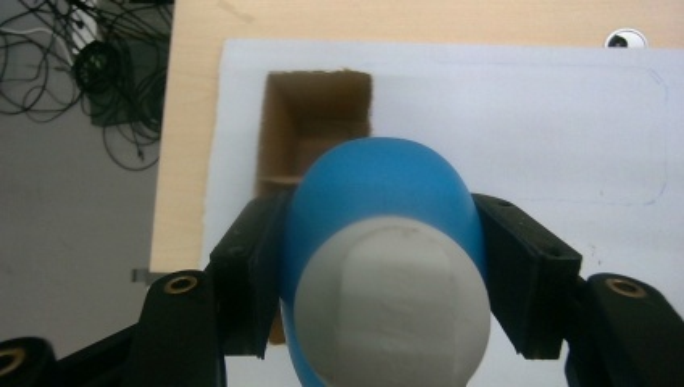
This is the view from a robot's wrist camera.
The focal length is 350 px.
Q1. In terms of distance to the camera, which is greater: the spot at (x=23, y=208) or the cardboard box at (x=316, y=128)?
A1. spot at (x=23, y=208)

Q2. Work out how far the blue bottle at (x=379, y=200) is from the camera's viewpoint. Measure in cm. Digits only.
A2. 8.0

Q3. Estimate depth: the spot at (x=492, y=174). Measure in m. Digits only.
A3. 0.456

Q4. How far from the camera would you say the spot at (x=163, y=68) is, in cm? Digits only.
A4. 124.4

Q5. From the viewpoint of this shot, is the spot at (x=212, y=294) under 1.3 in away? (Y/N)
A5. N.

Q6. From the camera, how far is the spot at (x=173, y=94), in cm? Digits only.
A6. 52.0

